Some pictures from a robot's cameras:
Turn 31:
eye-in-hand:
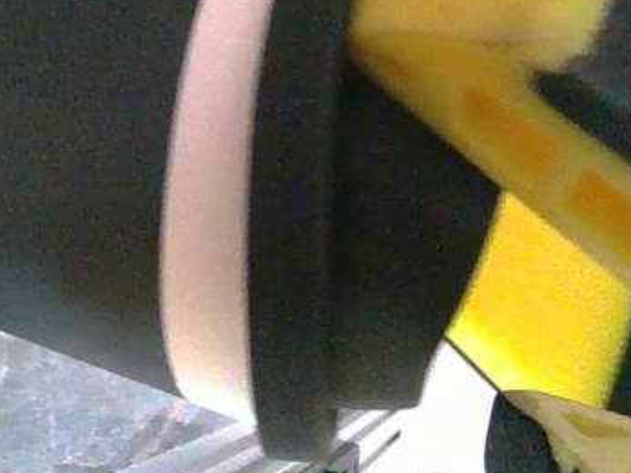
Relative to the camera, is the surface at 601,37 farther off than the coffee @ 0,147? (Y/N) N.
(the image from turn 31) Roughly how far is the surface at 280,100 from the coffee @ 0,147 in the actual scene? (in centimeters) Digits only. 3.5
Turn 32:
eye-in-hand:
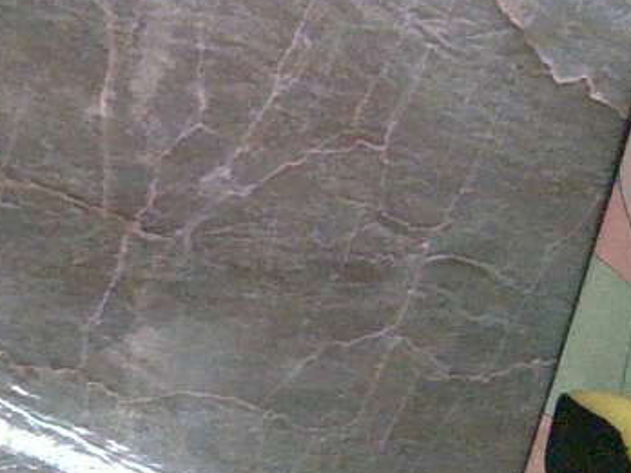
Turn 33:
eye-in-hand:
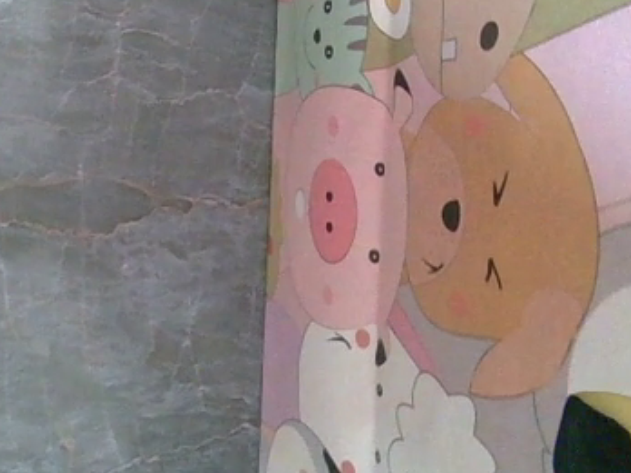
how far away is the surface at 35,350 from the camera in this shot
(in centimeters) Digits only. 20.1
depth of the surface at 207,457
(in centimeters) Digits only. 24.1
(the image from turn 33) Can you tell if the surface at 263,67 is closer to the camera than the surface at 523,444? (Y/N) N.
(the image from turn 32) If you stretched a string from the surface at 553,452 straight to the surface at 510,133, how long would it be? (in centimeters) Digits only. 4.5
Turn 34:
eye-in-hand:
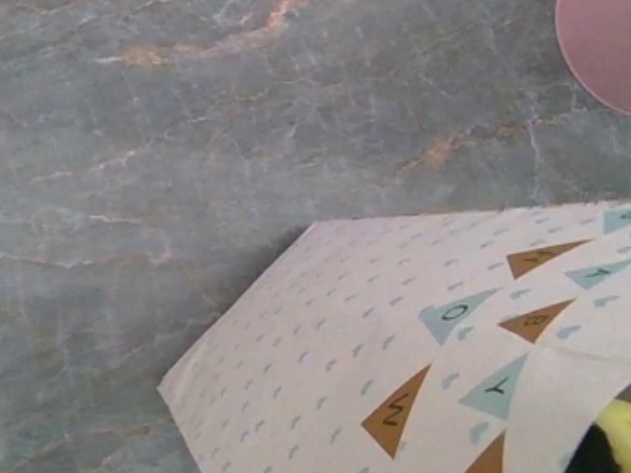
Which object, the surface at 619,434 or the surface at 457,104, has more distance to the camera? surface at 457,104
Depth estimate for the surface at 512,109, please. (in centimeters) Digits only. 41.4
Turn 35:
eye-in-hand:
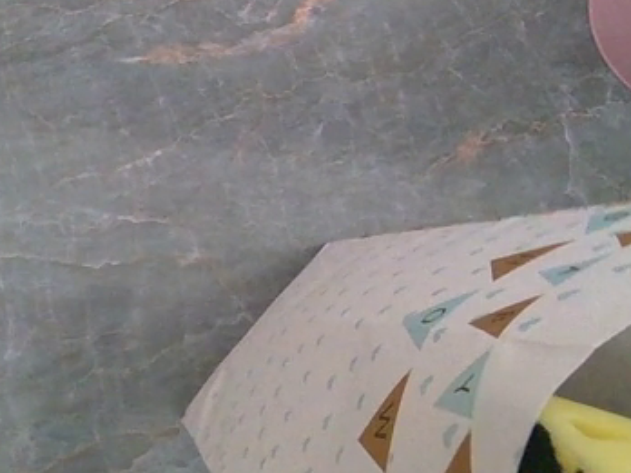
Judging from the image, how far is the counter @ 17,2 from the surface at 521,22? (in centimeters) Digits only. 27.3
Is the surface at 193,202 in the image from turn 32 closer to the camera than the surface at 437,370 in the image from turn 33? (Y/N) Y.
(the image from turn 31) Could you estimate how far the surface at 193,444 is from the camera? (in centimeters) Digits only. 32.4
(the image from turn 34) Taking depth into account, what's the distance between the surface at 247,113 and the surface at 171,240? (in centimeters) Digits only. 7.6
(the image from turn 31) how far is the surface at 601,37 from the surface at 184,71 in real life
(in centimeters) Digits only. 4.1
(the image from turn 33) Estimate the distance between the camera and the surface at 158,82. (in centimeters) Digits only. 20.7
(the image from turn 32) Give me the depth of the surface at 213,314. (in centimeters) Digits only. 10.1
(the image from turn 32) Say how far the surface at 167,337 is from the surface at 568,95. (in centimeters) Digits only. 7.0
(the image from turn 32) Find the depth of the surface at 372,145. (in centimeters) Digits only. 10.1
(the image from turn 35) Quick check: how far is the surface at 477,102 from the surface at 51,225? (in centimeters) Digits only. 23.2
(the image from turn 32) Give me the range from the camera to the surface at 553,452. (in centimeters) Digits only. 9.9
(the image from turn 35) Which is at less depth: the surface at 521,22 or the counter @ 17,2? counter @ 17,2
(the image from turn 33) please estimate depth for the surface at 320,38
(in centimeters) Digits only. 20.3
